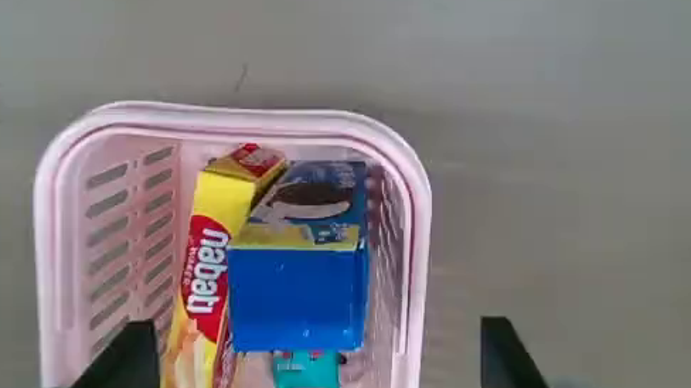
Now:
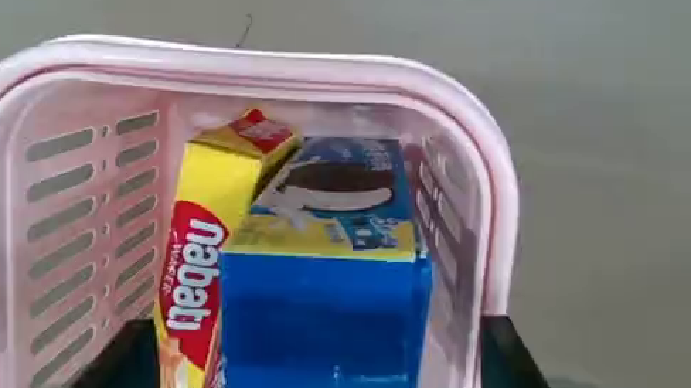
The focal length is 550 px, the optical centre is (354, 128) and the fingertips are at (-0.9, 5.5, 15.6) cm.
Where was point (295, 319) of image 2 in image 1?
[278, 291]
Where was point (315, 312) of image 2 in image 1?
[291, 286]
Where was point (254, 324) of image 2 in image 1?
[252, 298]
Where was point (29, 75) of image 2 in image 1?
[89, 133]
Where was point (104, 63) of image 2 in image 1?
[138, 121]
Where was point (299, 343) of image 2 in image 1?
[281, 307]
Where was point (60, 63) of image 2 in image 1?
[110, 123]
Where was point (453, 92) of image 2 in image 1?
[384, 136]
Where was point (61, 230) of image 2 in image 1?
[108, 239]
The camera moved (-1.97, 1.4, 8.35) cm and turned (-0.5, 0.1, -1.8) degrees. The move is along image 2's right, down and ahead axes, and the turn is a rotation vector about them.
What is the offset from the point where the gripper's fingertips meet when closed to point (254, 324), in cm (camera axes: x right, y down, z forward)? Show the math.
Same point in image 1: (252, 298)
Lens distortion: small
Corrected for the turn = (252, 298) rotated by (0.5, -0.1, 1.8) degrees = (246, 290)
Parallax in y = 290 − 324 = -34 px
Pixels from centre = 290 − 128 = 162 px
Depth = (focal length × move down − pixels from centre × move ahead) / parallax = (550 × 1.4 − 162 × 8.35) / (-34) = (770 − 1352.7) / (-34) = -582.7 / (-34) = 17.1 cm
Right of the camera = (x − centre x) × depth / focal length = (254 − 354) × 17.1 / 550 = -3.1 cm
Down from the camera = (y − centre y) × depth / focal length = (324 − 128) × 17.1 / 550 = 6.1 cm
Offset = (right, down, depth) − fingertips = (-3.1, 6.1, 17.1) − (-0.9, 5.5, 15.6) = (-2.2, 0.6, 1.5) cm
If I closed now, would that point be between the fingertips? maybe
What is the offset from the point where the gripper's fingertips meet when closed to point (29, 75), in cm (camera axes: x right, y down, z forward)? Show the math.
Same point in image 1: (89, 133)
Lens distortion: small
Corrected for the turn = (89, 133) rotated by (0.5, -0.1, 1.8) degrees = (88, 120)
Parallax in x = 88 − 29 = 59 px
Pixels from centre = 88 − 354 = -266 px
Depth = (focal length × move right − pixels from centre × move ahead) / parallax = (550 × (-1.97) − (-266) × 8.35) / 59 = (-1083.5 − (-2221.1)) / 59 = 1137.6 / 59 = 19.3 cm
Right of the camera = (x − centre x) × depth / focal length = (29 − 354) × 19.3 / 550 = -11.4 cm
Down from the camera = (y − centre y) × depth / focal length = (75 − 128) × 19.3 / 550 = -1.9 cm
Offset = (right, down, depth) − fingertips = (-11.4, -1.9, 19.3) − (-0.9, 5.5, 15.6) = (-10.5, -7.4, 3.7) cm
If I closed now, would that point be between the fingertips? no
